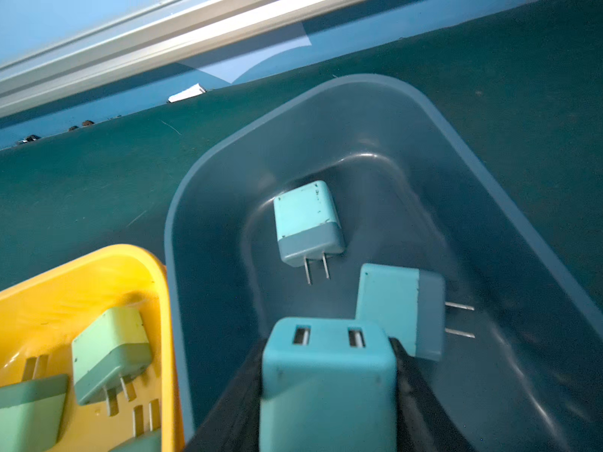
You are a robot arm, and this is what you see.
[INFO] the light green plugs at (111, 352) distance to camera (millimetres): 186
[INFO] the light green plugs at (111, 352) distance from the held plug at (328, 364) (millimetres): 182
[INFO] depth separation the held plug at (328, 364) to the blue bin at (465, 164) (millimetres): 36
